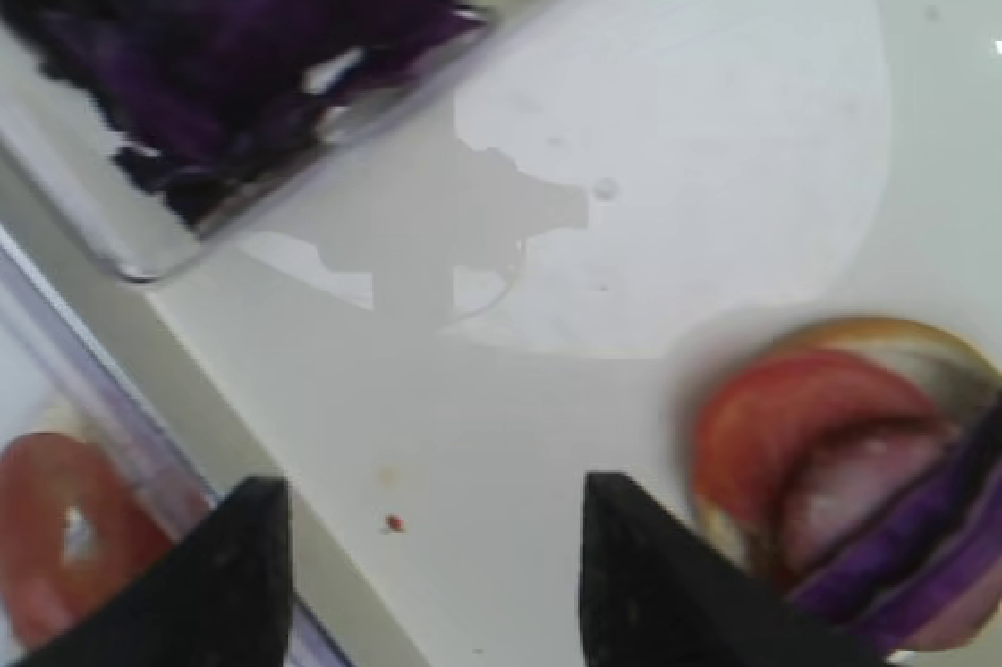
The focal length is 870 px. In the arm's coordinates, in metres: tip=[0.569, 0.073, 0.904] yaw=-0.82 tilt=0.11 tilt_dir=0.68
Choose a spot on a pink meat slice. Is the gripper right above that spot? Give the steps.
Pink meat slice: pixel (852, 474)
Going straight down, the gripper lands at: (427, 327)
Offset right in the picture ≈ 0.103 m
Offset up in the picture ≈ -0.030 m
Picture right, in the arm's axes = (cos(yaw), sin(yaw)) = (cos(-0.82), sin(-0.82)) = (0.682, -0.731)
Picture up, in the arm's axes = (-sin(yaw), cos(yaw)) = (0.731, 0.682)
Move = offset right × picture right + offset up × picture up = 0.103 × (0.682, -0.731) + (-0.030) × (0.731, 0.682) = (0.048, -0.096) m
Target = tip + move = (0.569, 0.073) + (0.048, -0.096) = (0.617, -0.023) m
Distance to move = √(0.048² + (-0.096)²) = 0.107 m
Lined up (within 0.02 m)? 0.107 ≥ 0.02, so no
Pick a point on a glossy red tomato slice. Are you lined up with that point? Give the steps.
Glossy red tomato slice: pixel (74, 537)
Going straight down, the gripper lands at: (427, 327)
Offset right in the picture ≈ -0.084 m
Offset up in the picture ≈ -0.040 m
Picture right, in the arm's axes = (cos(yaw), sin(yaw)) = (cos(-0.82), sin(-0.82)) = (0.682, -0.731)
Picture up, in the arm's axes = (-sin(yaw), cos(yaw)) = (0.731, 0.682)
Move = offset right × picture right + offset up × picture up = -0.084 × (0.682, -0.731) + (-0.040) × (0.731, 0.682) = (-0.087, 0.034) m
Target = tip + move = (0.569, 0.073) + (-0.087, 0.034) = (0.482, 0.107) m
Distance to move = √((-0.087)² + 0.034²) = 0.093 m
Lined up (within 0.02 m)? 0.093 ≥ 0.02, so no
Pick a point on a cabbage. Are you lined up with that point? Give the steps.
Cabbage: pixel (197, 45)
Going straight down, the gripper lands at: (427, 327)
Offset right in the picture ≈ -0.046 m
Offset up in the picture ≈ 0.069 m
Picture right, in the arm's axes = (cos(yaw), sin(yaw)) = (cos(-0.82), sin(-0.82)) = (0.682, -0.731)
Picture up, in the arm's axes = (-sin(yaw), cos(yaw)) = (0.731, 0.682)
Move = offset right × picture right + offset up × picture up = -0.046 × (0.682, -0.731) + 0.069 × (0.731, 0.682) = (0.019, 0.081) m
Target = tip + move = (0.569, 0.073) + (0.019, 0.081) = (0.588, 0.154) m
Distance to move = √(0.019² + 0.081²) = 0.083 m
Lined up (within 0.02 m)? 0.083 ≥ 0.02, so no
